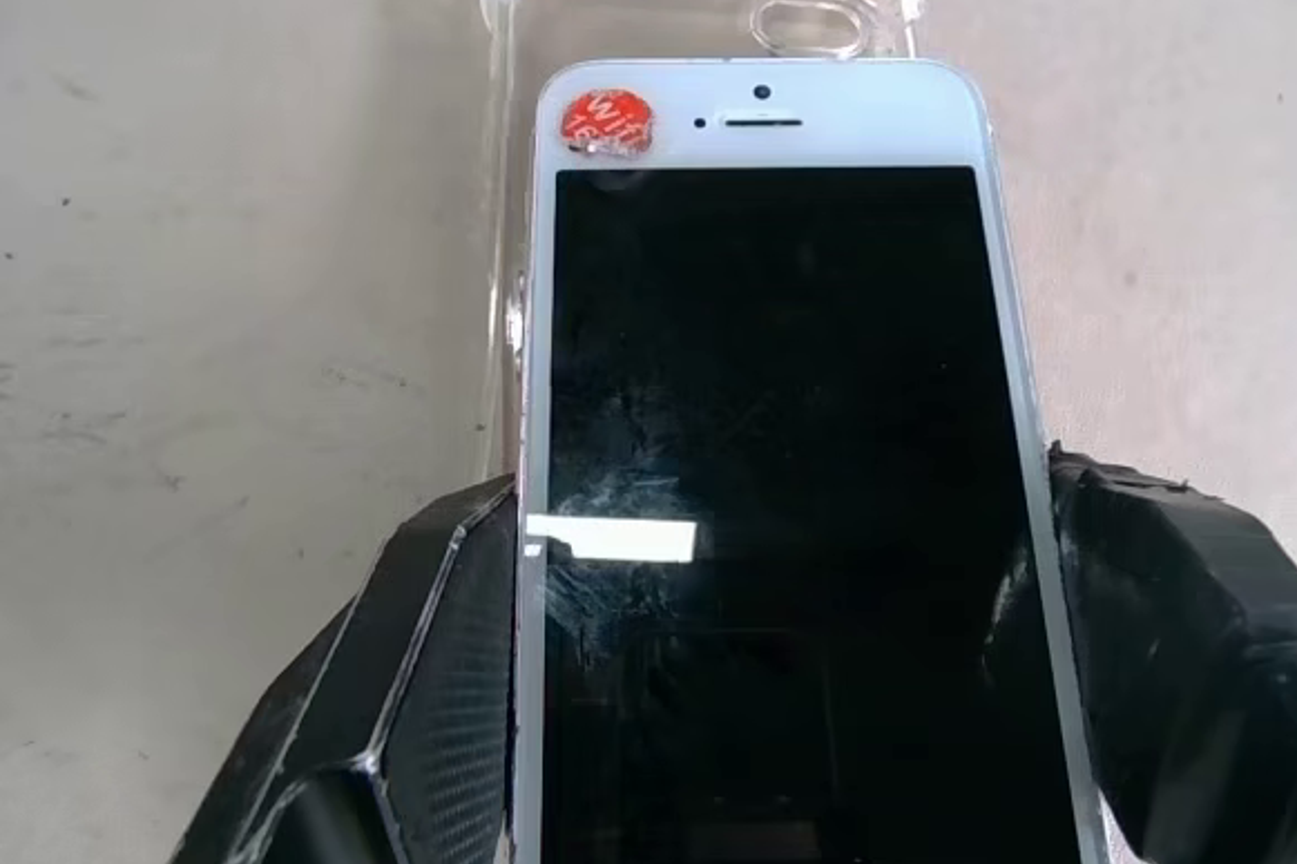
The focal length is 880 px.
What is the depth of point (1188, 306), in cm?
12.9
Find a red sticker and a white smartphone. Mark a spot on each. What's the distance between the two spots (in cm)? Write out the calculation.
Red sticker: at (608, 121), depth ≈ 10.4 cm
White smartphone: at (786, 461), depth ≈ 9.3 cm
Offset across the image ≈ 4.4 cm
Depth offset = 10.4 − 9.3 = 1.1 cm
Distance = √(offset across the image² + depth offset²) = √(4.4² + 1.1²) = 4.5 cm
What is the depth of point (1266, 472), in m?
0.123
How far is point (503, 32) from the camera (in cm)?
12.1
